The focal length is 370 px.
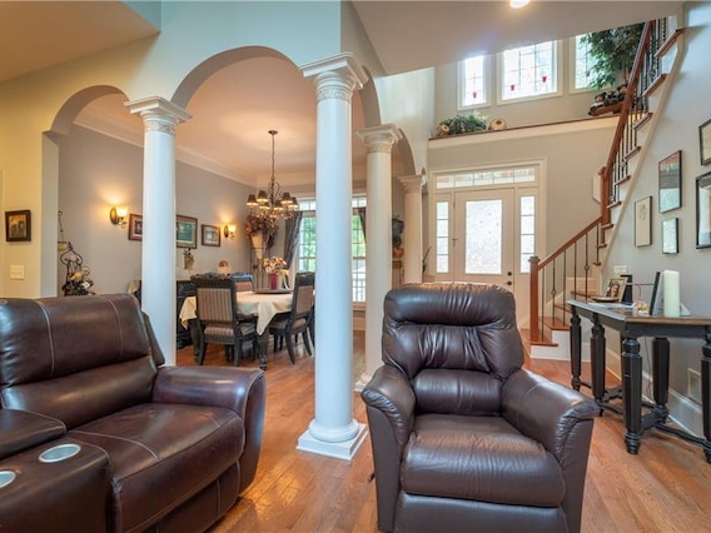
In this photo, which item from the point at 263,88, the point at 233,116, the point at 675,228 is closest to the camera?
the point at 675,228

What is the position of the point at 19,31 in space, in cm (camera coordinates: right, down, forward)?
(-246, -172, 265)

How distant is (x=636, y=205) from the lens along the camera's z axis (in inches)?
135

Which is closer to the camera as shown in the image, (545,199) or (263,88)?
(263,88)

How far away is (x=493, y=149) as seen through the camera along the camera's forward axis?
5.87 meters

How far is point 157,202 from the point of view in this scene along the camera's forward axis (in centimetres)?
268

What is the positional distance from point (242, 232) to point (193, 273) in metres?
1.55

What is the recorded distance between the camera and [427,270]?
6.18 metres

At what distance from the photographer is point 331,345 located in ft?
7.65

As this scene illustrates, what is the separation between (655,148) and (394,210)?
3924 millimetres

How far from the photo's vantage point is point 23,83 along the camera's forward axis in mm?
3271

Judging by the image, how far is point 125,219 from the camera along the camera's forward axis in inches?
185

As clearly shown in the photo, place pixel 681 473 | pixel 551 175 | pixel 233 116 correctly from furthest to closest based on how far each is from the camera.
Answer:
pixel 551 175
pixel 233 116
pixel 681 473

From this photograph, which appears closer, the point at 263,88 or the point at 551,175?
the point at 263,88

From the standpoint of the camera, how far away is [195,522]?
1469mm

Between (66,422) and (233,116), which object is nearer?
(66,422)

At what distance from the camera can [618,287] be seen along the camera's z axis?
3.30 m

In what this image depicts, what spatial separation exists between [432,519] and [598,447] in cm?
161

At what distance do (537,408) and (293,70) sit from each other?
3.28 m

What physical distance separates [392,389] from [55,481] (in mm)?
1164

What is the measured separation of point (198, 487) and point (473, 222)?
542 cm

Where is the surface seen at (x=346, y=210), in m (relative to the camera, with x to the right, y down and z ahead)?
(-0.06, -0.35, 2.35)

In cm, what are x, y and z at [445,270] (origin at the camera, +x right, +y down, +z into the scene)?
(146, 7, 616)
